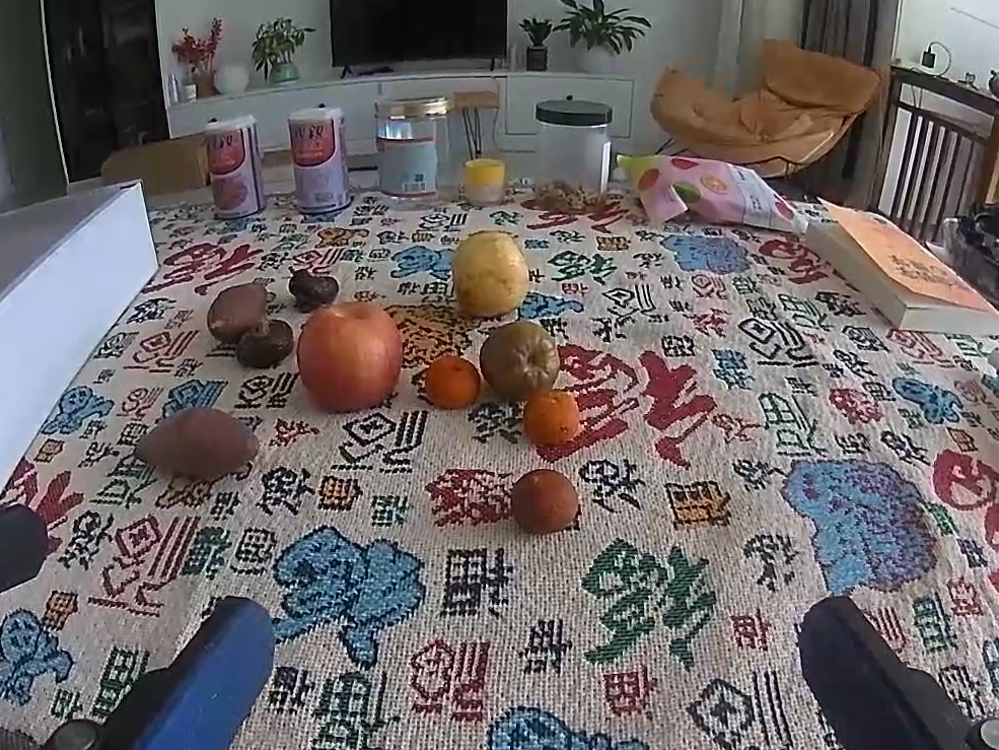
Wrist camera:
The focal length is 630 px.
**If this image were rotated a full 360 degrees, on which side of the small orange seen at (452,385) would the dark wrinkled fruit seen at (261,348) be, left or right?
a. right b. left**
b

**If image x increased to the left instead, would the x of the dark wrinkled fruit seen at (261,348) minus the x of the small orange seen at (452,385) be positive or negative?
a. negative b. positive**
b

